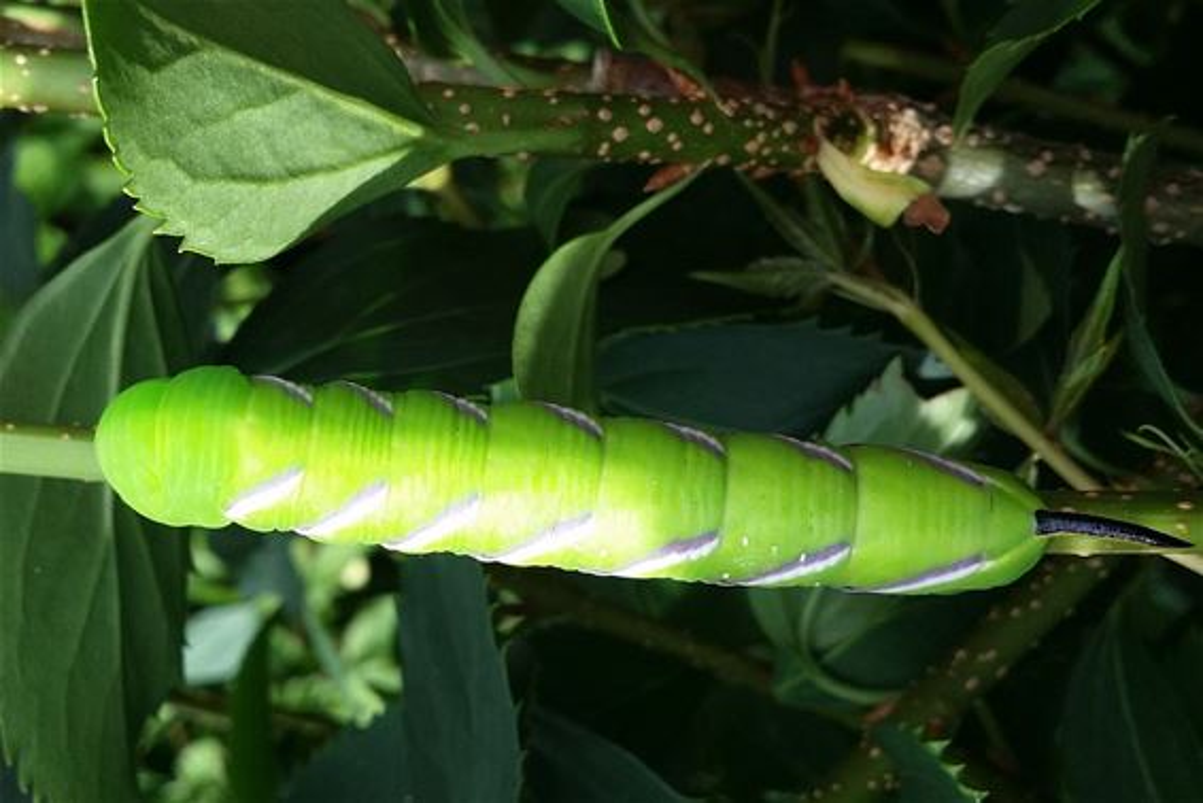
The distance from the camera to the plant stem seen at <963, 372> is 19 cm.
